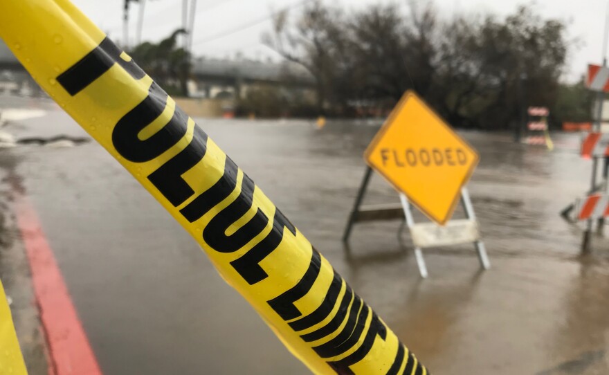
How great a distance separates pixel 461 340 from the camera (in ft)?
10.9

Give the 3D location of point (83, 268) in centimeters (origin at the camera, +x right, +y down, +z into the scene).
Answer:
(-197, 73, 430)

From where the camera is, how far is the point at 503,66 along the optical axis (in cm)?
3350

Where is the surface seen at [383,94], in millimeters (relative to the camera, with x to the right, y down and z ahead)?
(6357, -7467, 38625)

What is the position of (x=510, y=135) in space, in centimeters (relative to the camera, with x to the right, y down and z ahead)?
(1214, -308, 2839)

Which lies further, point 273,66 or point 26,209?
point 273,66

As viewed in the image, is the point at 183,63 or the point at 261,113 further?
the point at 261,113

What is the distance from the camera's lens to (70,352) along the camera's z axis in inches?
114

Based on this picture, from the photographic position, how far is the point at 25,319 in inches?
128

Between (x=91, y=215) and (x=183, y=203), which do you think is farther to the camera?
(x=91, y=215)

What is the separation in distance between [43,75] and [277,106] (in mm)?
43485

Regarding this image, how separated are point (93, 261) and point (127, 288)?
0.83 meters

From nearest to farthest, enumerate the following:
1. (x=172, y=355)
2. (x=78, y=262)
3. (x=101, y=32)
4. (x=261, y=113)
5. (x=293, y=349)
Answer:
(x=101, y=32), (x=293, y=349), (x=172, y=355), (x=78, y=262), (x=261, y=113)

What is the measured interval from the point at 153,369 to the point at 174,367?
4.6 inches

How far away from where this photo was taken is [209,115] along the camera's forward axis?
1686 inches

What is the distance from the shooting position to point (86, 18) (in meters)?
1.32

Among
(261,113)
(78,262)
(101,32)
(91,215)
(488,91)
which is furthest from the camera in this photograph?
(261,113)

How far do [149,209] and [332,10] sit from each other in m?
40.9

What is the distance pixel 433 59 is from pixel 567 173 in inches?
1011

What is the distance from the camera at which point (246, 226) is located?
5.05 feet

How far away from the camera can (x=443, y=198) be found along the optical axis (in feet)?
15.8

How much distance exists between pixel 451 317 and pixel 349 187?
5549 millimetres

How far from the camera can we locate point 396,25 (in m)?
37.3
